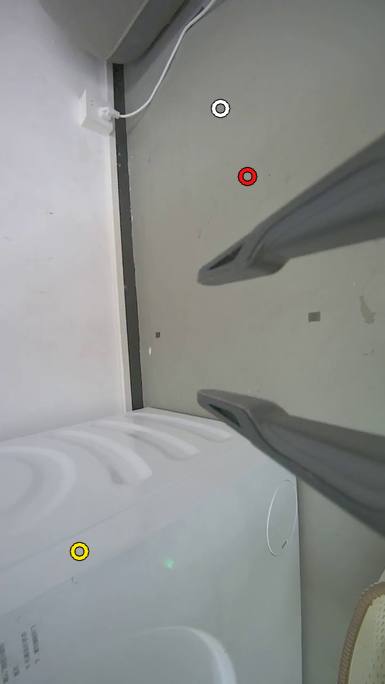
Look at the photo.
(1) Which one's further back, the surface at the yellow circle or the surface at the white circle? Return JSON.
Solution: {"value": "surface at the white circle"}
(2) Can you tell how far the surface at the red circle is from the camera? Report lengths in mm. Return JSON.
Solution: {"value_mm": 546}
